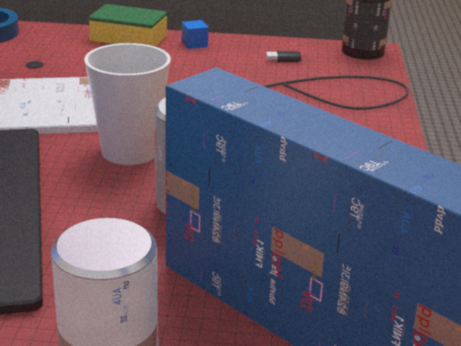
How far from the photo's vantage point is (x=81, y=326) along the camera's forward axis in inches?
23.27

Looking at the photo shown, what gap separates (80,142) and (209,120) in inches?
13.89

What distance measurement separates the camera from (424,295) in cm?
56.1

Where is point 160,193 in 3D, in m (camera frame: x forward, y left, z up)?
(0.826, 0.068, -0.020)

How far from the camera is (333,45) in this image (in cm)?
127.2

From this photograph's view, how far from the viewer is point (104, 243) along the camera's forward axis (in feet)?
1.963

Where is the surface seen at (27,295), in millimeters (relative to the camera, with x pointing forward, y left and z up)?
(702, 169, -101)

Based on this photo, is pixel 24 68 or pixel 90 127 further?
pixel 24 68

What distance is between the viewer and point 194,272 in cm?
73.6

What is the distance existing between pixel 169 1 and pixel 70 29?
29.1 cm

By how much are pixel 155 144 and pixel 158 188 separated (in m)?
0.046

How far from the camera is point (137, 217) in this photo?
0.835 meters

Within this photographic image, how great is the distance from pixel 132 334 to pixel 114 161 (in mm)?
357

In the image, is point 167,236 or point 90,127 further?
point 90,127

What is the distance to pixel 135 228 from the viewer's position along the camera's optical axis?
0.616m

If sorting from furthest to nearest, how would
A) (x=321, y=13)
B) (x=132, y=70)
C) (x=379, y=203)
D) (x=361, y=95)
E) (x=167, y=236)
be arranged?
(x=321, y=13) → (x=361, y=95) → (x=132, y=70) → (x=167, y=236) → (x=379, y=203)

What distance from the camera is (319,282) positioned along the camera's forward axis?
628 millimetres
